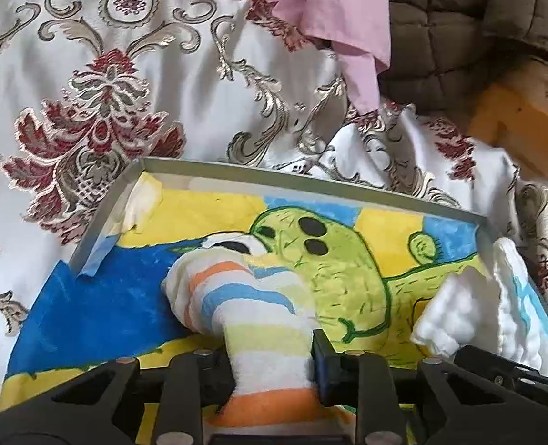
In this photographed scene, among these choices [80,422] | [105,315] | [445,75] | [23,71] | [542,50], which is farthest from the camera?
[445,75]

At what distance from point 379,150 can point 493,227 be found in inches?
6.78

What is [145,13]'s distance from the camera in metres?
0.304

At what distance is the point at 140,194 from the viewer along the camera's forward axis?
0.277 meters

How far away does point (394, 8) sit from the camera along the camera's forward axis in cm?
46.4

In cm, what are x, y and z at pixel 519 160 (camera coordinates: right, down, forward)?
(34.9, -9.7, 41.8)

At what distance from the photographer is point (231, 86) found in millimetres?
320

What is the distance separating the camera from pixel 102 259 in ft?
0.666

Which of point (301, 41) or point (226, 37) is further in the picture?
point (301, 41)

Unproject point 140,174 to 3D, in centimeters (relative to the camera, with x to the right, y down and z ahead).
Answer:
(-11.3, -4.2, 28.6)

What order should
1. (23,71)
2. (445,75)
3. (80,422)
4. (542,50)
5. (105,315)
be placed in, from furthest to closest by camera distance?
(445,75), (542,50), (23,71), (105,315), (80,422)

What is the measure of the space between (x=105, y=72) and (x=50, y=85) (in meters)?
0.051

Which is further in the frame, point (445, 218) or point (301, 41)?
point (301, 41)

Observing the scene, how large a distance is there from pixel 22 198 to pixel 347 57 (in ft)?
1.423

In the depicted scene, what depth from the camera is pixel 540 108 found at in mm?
391

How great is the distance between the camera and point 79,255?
0.195m

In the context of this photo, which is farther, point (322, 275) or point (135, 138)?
point (135, 138)

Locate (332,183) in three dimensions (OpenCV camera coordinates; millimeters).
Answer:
(52, -36, 318)

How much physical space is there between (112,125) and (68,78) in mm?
64

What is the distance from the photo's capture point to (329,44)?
0.460m

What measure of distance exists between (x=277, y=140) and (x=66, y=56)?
0.735ft

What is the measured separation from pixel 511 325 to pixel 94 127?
0.326 meters

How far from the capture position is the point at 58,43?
0.255m
